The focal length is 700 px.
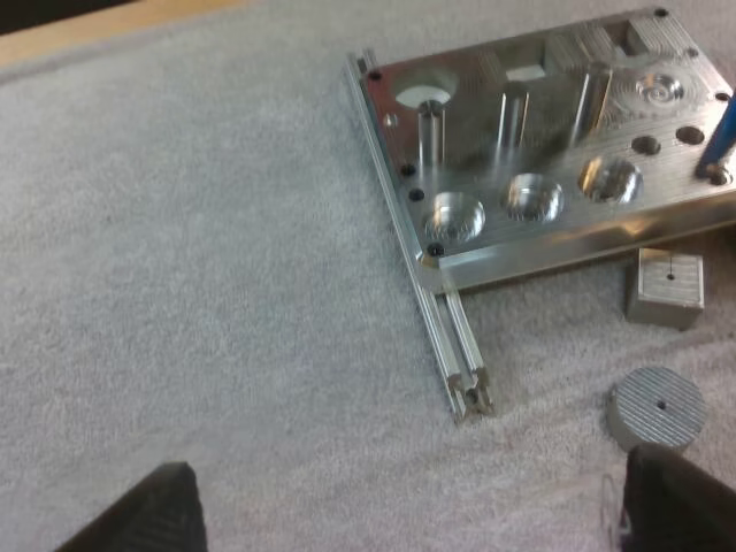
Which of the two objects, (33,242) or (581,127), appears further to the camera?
(33,242)

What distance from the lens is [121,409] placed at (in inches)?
17.69

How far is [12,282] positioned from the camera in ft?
1.666

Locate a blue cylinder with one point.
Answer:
[719,137]

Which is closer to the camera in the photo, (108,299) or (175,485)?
(175,485)

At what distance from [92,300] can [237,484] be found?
177mm

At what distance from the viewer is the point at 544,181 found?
1.488ft

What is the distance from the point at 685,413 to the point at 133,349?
1.136ft

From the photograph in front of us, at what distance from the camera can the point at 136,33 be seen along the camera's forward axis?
64.8 centimetres

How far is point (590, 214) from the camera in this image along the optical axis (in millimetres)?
438

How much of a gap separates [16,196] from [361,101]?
0.920ft

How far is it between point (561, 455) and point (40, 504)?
0.310 m

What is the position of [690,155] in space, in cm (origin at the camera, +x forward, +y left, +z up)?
(45.5, -19.9, 8.6)

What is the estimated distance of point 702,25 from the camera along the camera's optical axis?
0.604 metres

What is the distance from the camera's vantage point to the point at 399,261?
1.625 ft

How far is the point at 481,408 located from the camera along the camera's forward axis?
0.428 metres

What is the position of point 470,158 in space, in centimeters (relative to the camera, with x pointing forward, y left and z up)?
(46.8, -5.9, 8.7)

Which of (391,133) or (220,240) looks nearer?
(391,133)
